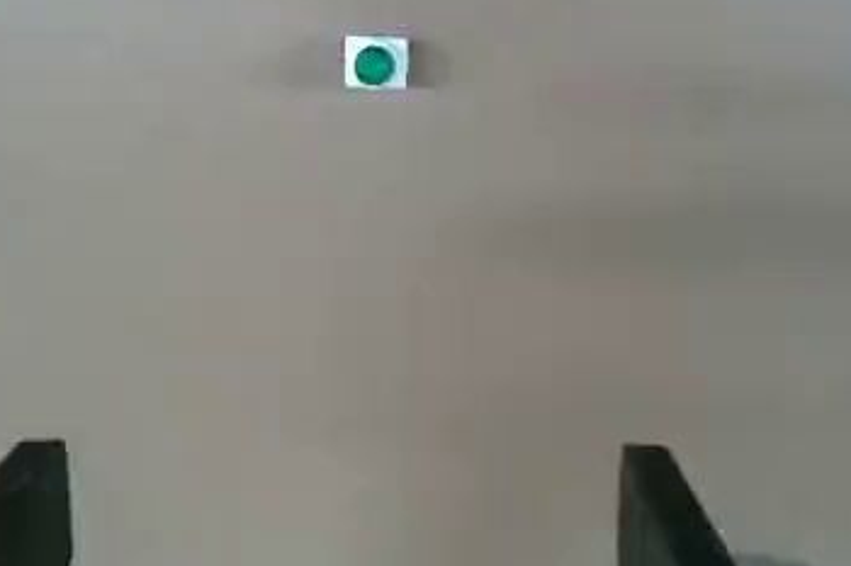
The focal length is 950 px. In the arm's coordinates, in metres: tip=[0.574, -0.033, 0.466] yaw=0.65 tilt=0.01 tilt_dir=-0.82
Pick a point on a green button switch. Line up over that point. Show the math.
Green button switch: at (375, 64)
Spot straight below the gripper: (398, 132)
Gap right in the picture ≈ -0.012 m
Gap up in the picture ≈ 0.047 m
Picture right, in the arm's axes = (cos(yaw), sin(yaw)) = (cos(0.65), sin(0.65)) = (0.796, 0.605)
Picture up, in the arm's axes = (-sin(yaw), cos(yaw)) = (-0.605, 0.796)
Move = gap right × picture right + gap up × picture up = -0.012 × (0.796, 0.605) + 0.047 × (-0.605, 0.796) = (-0.038, 0.030) m
New position = tip + move = (0.574, -0.033) + (-0.038, 0.030) = (0.536, -0.003) m
Length of the move = √((-0.038)² + 0.030²) = 0.048 m
Lined up to begin with (within 0.02 m)? 0.048 ≥ 0.02, so no
